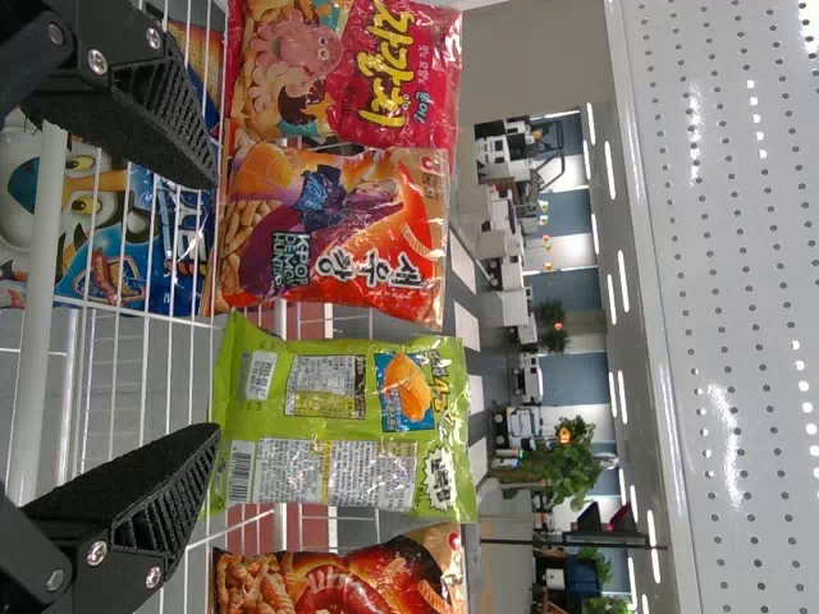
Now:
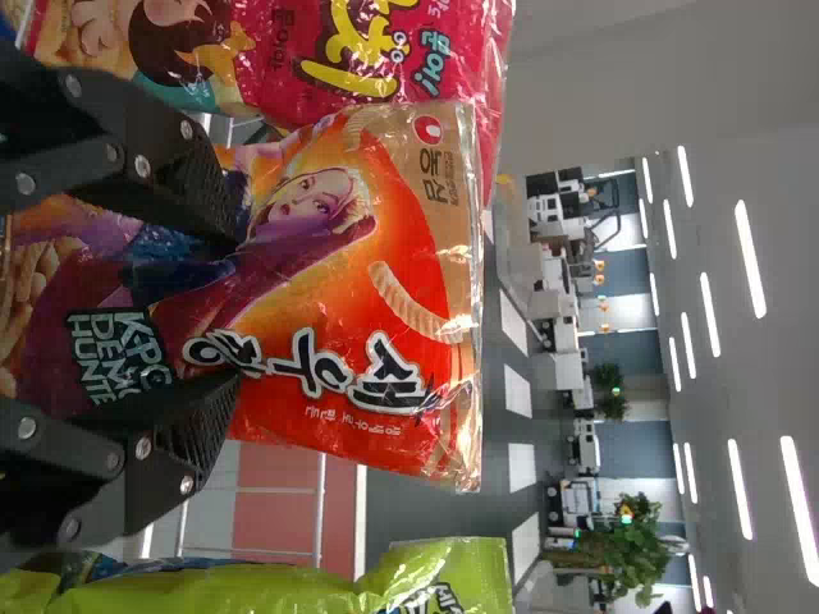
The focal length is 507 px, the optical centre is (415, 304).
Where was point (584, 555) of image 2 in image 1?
[526, 471]
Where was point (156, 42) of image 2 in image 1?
[290, 105]
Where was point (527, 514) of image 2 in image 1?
[477, 437]
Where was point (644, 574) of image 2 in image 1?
[578, 485]
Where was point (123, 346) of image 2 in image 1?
[296, 248]
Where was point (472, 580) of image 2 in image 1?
[447, 350]
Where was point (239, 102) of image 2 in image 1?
[329, 131]
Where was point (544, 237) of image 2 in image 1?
[491, 179]
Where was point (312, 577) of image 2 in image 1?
[377, 345]
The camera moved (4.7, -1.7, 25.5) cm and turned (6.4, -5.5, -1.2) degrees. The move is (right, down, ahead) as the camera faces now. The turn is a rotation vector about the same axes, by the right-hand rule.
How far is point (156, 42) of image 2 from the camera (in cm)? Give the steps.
Same point in image 1: (290, 105)
Lens distortion: small
Without the rotation = (290, 105) rotated by (-6.4, 5.5, 1.2) degrees = (348, 169)
Disparity in x = 348 − 156 = 192 px
Pixels from centre = 348 − 415 = -67 px
Depth = (focal length × move right − pixels from centre × move ahead) / disparity = (507 × 4.7 − (-67) × 25.5) / 192 = (2382.9 − (-1708.5)) / 192 = 4091.4 / 192 = 21.3 cm
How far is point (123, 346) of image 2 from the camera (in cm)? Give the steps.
Same point in image 1: (296, 248)
Lens distortion: small
Without the rotation = (296, 248) rotated by (-6.4, 5.5, 1.2) degrees = (348, 303)
Disparity in x = 348 − 123 = 225 px
Pixels from centre = 348 − 415 = -67 px
Depth = (focal length × move right − pixels from centre × move ahead) / disparity = (507 × 4.7 − (-67) × 25.5) / 225 = (2382.9 − (-1708.5)) / 225 = 4091.4 / 225 = 18.2 cm
